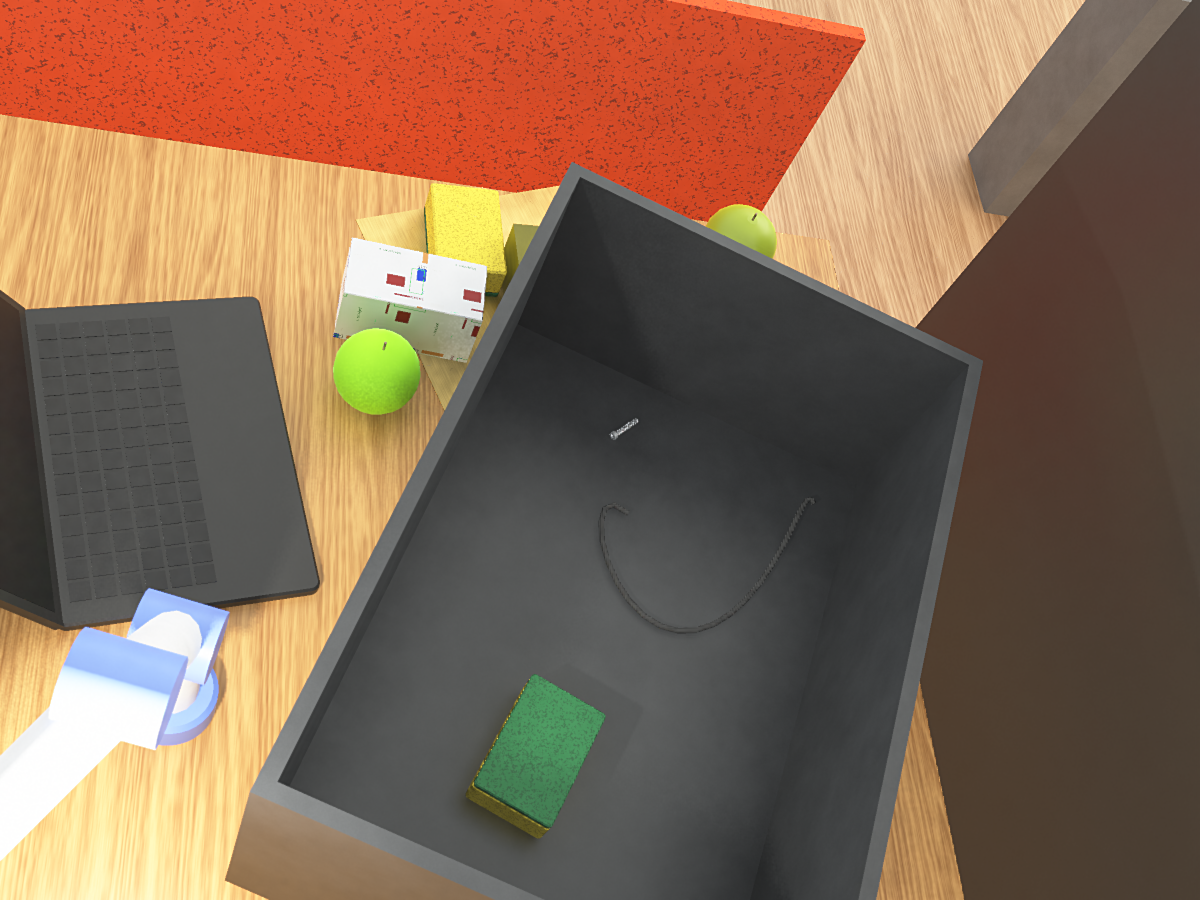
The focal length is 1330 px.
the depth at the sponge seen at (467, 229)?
Around 131 cm
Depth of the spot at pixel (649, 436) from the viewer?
Around 129 cm
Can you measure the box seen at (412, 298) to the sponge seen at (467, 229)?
Around 13 cm
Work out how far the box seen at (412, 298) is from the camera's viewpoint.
Around 121 cm
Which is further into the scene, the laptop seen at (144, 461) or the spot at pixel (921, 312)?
The spot at pixel (921, 312)
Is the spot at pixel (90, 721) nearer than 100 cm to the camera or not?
Yes
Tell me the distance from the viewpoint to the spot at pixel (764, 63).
Around 152 cm
